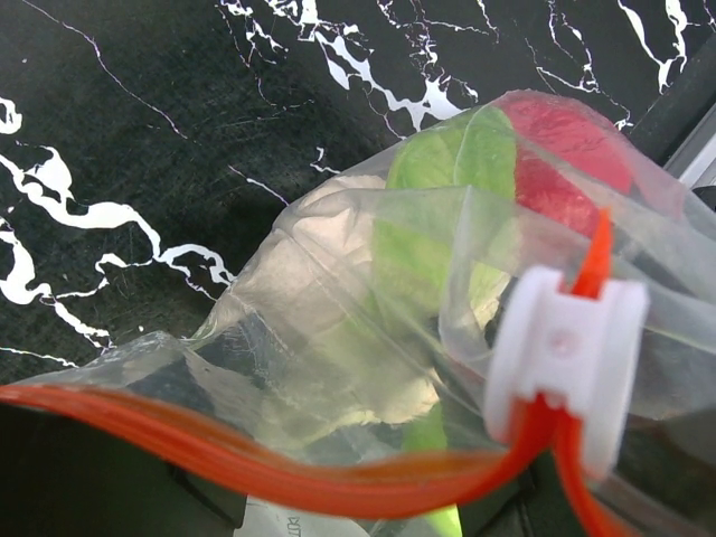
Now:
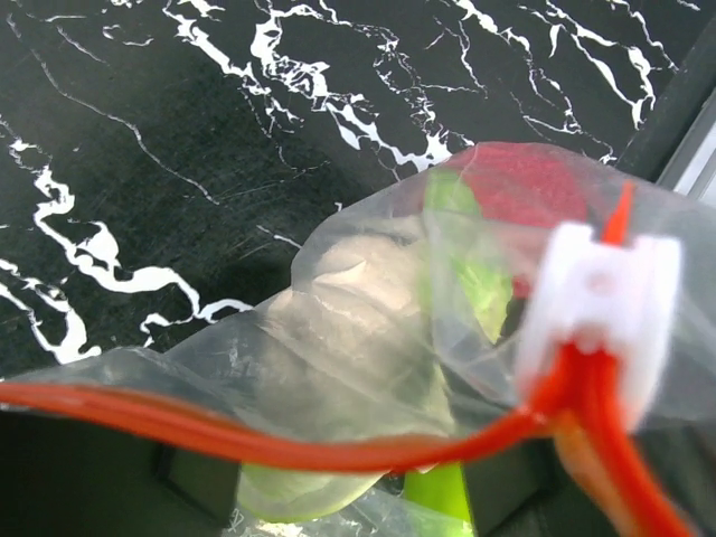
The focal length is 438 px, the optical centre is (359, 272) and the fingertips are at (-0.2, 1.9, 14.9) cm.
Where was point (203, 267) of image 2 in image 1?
[166, 207]
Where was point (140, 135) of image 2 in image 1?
[99, 51]
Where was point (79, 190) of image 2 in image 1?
[28, 109]
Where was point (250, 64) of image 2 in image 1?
out of view
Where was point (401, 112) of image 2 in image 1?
[399, 50]
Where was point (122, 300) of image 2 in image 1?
[75, 236]
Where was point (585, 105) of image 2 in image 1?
[607, 61]
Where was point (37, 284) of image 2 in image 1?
out of view
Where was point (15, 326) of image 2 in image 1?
out of view
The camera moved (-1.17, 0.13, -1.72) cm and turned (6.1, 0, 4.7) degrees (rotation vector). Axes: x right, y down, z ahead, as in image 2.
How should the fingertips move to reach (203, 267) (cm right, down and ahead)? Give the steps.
Match in image 1: (166, 207)
Lens distortion: small
With the camera's turn undone = (166, 207) rotated by (-6.1, 0, -4.7) degrees = (165, 270)
Shift in x = 165 - 203 = -38 px
Pixels from centre = 165 - 359 = -194 px
Depth = (focal length * move right - pixels from centre * move ahead) / shift = (438 * (-1.17) - (-194) * (-1.72)) / (-38) = (-512.46 - 333.68) / (-38) = -846.14 / (-38) = 22.3 cm
Right of the camera = (x - centre x) * depth / focal length = (203 - 359) * 22.3 / 438 = -7.9 cm
Down from the camera = (y - centre y) * depth / focal length = (267 - 272) * 22.3 / 438 = -0.3 cm
Offset = (right, down, depth) - fingertips = (-7.9, -0.3, 22.3) - (-0.2, 1.9, 14.9) = (-7.7, -2.2, 7.4) cm
Between the fingers? no
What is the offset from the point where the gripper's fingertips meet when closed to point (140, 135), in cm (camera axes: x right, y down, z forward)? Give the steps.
Match in image 1: (99, 51)
Lens distortion: small
With the camera's turn undone = (99, 51) rotated by (-6.1, 0, -4.7) degrees = (96, 127)
Shift in x = 96 - 140 = -44 px
Pixels from centre = 96 - 359 = -263 px
Depth = (focal length * move right - pixels from centre * move ahead) / shift = (438 * (-1.17) - (-263) * (-1.72)) / (-44) = (-512.46 - 452.36) / (-44) = -964.82 / (-44) = 21.9 cm
Right of the camera ≈ -11.1 cm
Down from the camera ≈ -6.9 cm
Offset = (right, down, depth) - fingertips = (-11.1, -6.9, 21.9) - (-0.2, 1.9, 14.9) = (-10.9, -8.8, 7.0) cm
Between the fingers? no
